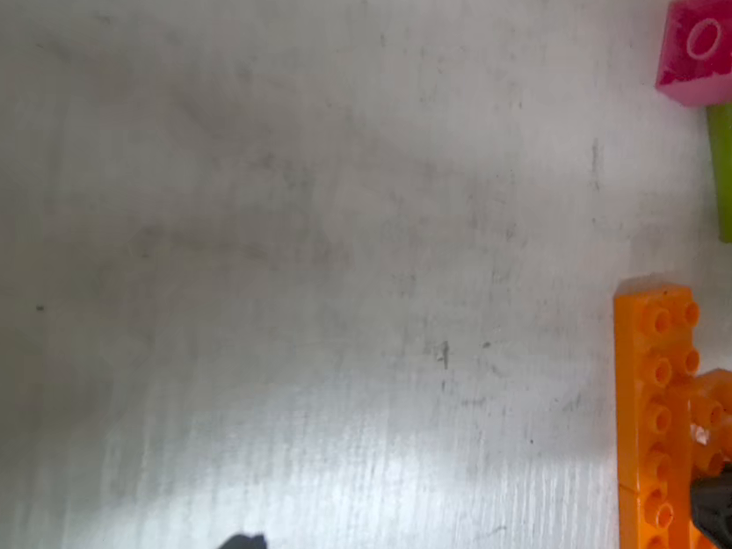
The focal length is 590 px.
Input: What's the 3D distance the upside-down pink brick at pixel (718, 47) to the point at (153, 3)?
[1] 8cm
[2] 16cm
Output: [2] 16cm
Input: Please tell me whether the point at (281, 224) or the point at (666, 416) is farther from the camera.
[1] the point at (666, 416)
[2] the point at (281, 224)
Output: [1] the point at (666, 416)
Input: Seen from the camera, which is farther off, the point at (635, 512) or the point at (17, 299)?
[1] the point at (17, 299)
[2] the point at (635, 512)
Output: [2] the point at (635, 512)
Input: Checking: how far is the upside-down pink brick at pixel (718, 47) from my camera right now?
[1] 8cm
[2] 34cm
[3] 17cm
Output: [3] 17cm
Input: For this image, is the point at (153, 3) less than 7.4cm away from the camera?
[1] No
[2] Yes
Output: [1] No
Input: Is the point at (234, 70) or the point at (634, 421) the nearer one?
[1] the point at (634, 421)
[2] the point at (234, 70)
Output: [2] the point at (234, 70)
